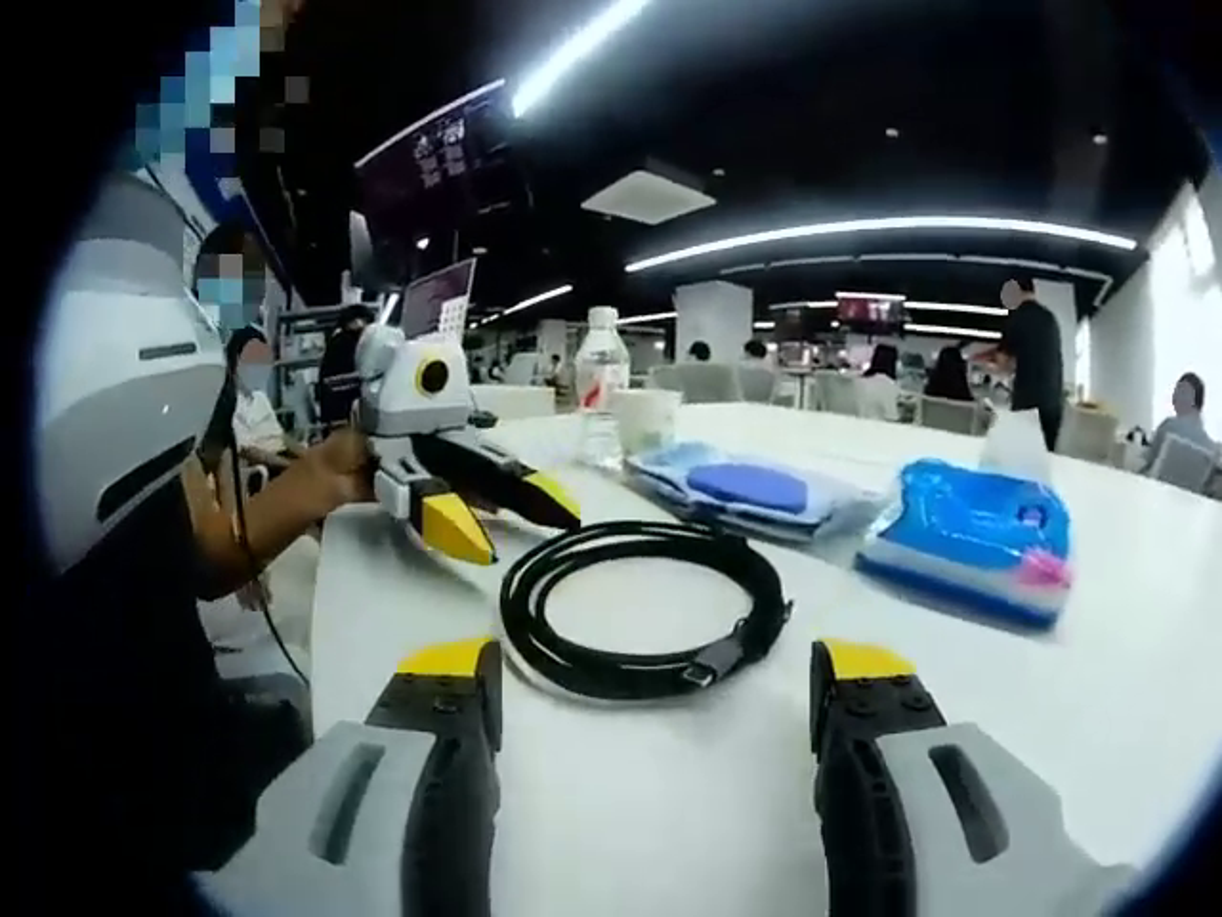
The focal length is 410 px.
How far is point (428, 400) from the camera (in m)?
0.235
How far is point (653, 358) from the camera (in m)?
5.255
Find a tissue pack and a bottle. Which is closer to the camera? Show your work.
Tissue pack: pixel (978, 539), depth ≈ 15.7 cm
Bottle: pixel (600, 367), depth ≈ 44.4 cm
Depths: 15.7 < 44.4
Closer: tissue pack
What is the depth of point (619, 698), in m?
0.119
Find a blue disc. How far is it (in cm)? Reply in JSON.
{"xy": [749, 486], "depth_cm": 32.6}
